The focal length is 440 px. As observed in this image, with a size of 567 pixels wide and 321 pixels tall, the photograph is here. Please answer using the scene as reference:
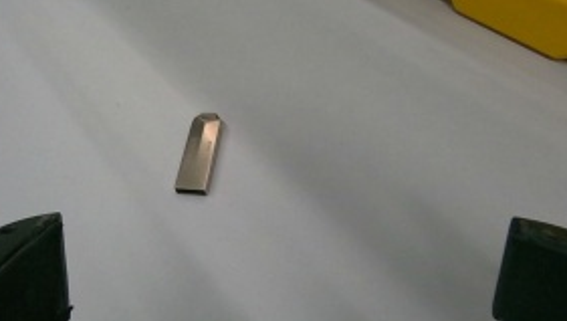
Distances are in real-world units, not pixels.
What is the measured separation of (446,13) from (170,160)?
149 millimetres

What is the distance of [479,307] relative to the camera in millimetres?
136

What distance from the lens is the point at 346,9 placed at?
229mm

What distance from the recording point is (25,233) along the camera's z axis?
7.1 centimetres

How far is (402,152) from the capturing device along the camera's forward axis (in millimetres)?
173

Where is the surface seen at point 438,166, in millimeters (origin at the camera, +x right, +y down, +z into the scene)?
(57, 3, 169)

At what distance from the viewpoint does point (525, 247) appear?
8.5cm

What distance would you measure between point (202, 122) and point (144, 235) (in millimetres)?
54

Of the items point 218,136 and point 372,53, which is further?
point 372,53

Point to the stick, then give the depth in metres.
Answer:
(198, 154), 0.173 metres

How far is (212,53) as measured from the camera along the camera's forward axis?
0.703 feet

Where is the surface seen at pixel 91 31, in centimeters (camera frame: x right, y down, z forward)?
(-10.3, -6.9, 23.0)

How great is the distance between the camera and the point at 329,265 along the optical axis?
0.146m

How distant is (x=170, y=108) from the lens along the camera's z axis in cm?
19.3

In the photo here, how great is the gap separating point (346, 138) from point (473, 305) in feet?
0.246

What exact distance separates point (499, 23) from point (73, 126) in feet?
0.634

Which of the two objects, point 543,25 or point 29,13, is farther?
point 29,13

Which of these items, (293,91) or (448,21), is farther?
(448,21)
